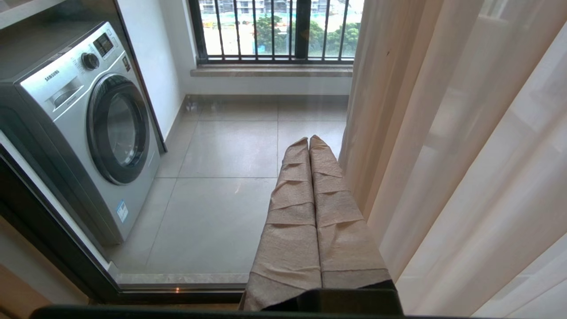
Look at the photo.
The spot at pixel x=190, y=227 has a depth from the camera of five feet.
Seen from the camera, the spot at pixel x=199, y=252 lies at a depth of four feet.
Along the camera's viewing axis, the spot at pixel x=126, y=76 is four feet out.
